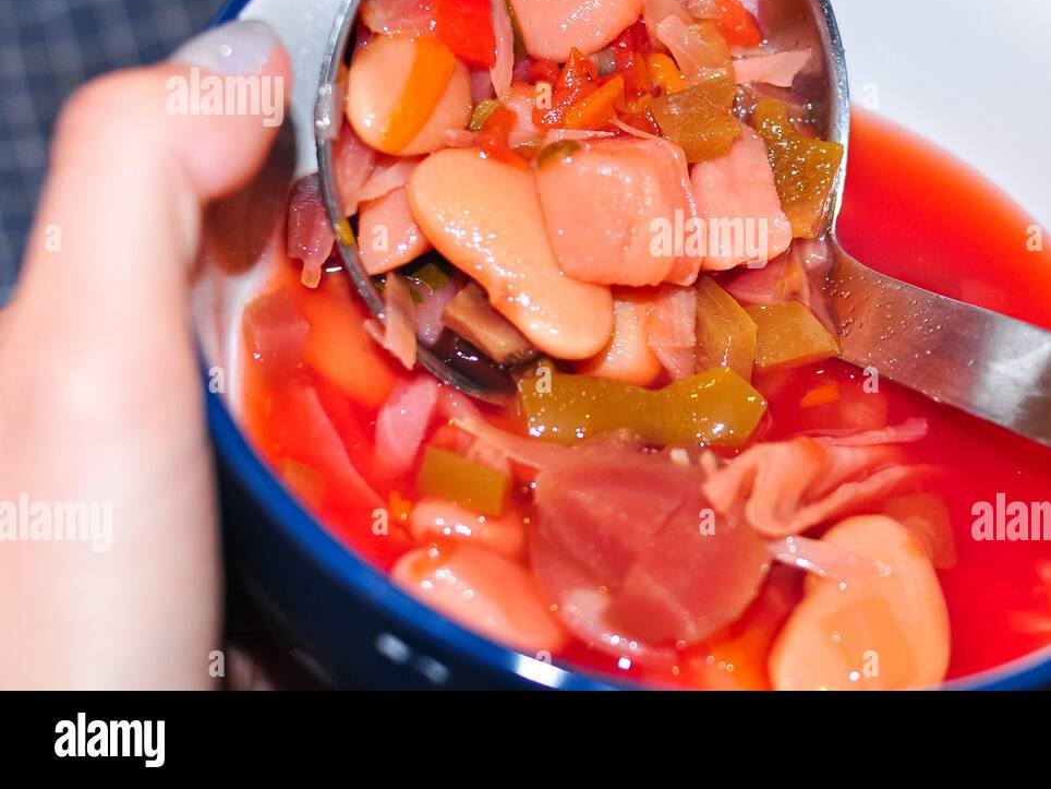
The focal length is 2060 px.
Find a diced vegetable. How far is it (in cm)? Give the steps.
Position in the image: (642, 407)
Edge pixels: (523, 405), (764, 410)
Size in pixels = sqrt((764 - 523)^2 + (410 - 405)^2) = 241 px
Actual size ≈ 3.6 cm
Depth = focal length * actual size / size in pixels = 2060 * 3.6 / 241 = 30.8 cm
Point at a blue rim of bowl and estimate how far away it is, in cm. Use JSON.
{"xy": [505, 657], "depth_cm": 25.2}
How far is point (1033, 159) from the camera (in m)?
0.34
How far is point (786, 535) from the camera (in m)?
0.30
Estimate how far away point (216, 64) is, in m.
0.28
